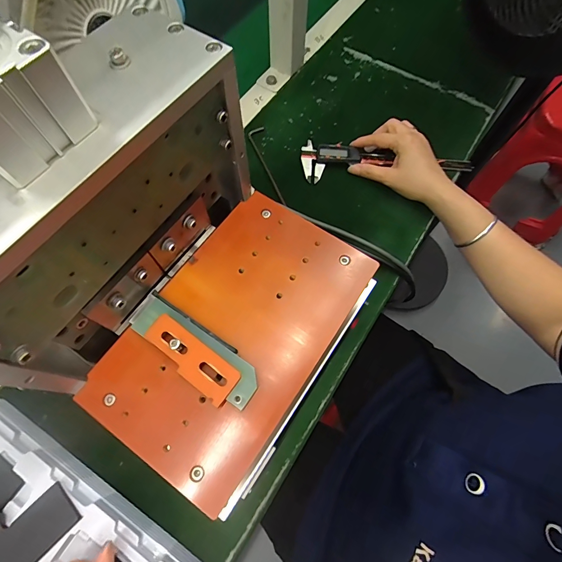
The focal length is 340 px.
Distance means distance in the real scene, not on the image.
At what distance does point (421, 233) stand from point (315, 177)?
0.160 meters

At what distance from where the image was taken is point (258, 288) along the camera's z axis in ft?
0.941

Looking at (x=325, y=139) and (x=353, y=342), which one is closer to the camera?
(x=353, y=342)

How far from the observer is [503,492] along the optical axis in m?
0.200

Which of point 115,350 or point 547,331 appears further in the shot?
point 547,331

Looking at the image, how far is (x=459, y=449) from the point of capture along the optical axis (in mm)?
240

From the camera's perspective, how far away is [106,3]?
0.352 metres

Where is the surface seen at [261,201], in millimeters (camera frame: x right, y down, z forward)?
(-19, -75, 319)

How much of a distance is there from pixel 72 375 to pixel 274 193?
1.028 feet

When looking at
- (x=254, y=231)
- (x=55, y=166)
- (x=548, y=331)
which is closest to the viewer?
(x=55, y=166)

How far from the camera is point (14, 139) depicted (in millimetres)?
147

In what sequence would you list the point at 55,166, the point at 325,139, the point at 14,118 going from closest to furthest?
the point at 14,118 → the point at 55,166 → the point at 325,139

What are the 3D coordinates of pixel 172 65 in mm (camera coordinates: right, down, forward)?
(-64, -127, 199)

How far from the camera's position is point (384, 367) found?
58.4 cm

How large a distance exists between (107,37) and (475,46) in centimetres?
58.2

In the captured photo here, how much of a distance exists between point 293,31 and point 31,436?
0.585 meters

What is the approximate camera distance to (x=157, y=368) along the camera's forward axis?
261 millimetres

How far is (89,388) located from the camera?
0.255m

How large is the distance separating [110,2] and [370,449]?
0.561m

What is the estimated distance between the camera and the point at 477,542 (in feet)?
0.613

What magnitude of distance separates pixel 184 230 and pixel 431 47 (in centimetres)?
64.8

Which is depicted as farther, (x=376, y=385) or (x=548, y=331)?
(x=376, y=385)

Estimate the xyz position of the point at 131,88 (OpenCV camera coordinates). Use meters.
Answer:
(-0.085, -0.110, 0.192)
